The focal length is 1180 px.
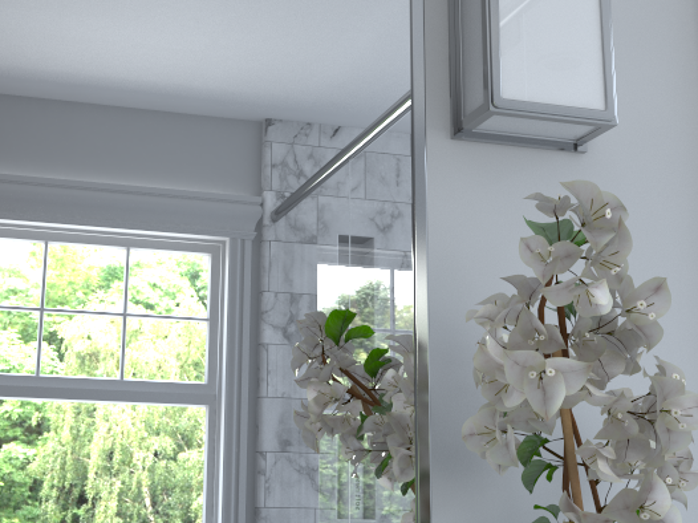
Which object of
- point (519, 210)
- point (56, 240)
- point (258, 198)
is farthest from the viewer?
point (519, 210)

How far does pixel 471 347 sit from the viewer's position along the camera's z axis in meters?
1.34

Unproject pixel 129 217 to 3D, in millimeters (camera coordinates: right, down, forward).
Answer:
(-229, -46, 1215)

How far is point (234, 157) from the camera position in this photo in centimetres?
127

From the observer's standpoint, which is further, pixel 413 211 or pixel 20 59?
pixel 413 211

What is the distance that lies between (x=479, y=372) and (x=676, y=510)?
0.72ft

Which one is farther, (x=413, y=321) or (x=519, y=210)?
(x=519, y=210)

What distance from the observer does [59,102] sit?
1.21 meters

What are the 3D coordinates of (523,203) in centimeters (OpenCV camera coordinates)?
(21, -7, 140)

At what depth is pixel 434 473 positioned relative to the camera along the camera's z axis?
1.30 metres

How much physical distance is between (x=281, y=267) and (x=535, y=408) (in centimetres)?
38

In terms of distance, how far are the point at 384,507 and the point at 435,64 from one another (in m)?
0.52

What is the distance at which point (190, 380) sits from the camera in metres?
1.20

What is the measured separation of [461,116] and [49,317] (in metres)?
0.53

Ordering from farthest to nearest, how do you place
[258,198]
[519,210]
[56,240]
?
[519,210] > [258,198] > [56,240]

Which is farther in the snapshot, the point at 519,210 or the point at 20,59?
the point at 519,210

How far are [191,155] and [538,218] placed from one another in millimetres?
425

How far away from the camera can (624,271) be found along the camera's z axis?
3.28 ft

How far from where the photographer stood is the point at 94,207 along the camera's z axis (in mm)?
1205

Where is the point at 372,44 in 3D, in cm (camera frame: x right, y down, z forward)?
(3, -25, 135)

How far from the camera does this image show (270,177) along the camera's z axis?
1276 millimetres

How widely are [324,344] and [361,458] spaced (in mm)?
125

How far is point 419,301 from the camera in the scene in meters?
1.30
